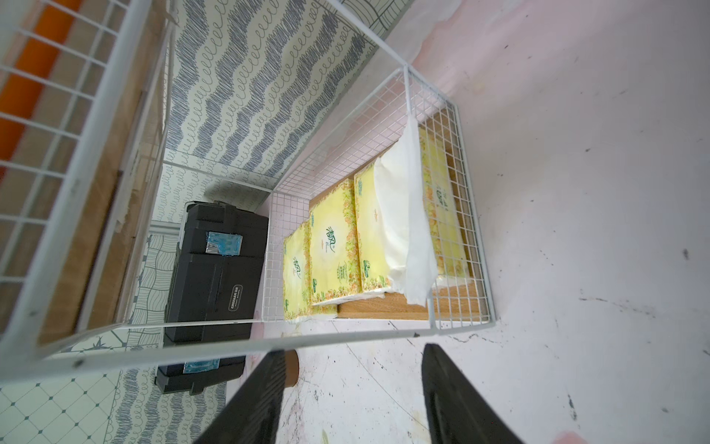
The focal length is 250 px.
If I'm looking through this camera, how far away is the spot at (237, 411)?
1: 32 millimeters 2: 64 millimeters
2
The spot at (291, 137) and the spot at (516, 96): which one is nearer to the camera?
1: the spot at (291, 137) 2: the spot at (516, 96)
2
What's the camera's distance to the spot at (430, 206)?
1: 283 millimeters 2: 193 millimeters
2
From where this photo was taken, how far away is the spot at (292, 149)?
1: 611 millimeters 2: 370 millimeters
1
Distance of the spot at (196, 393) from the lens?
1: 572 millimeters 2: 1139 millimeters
1
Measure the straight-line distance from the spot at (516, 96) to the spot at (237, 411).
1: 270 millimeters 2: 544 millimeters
1
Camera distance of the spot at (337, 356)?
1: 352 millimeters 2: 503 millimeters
1
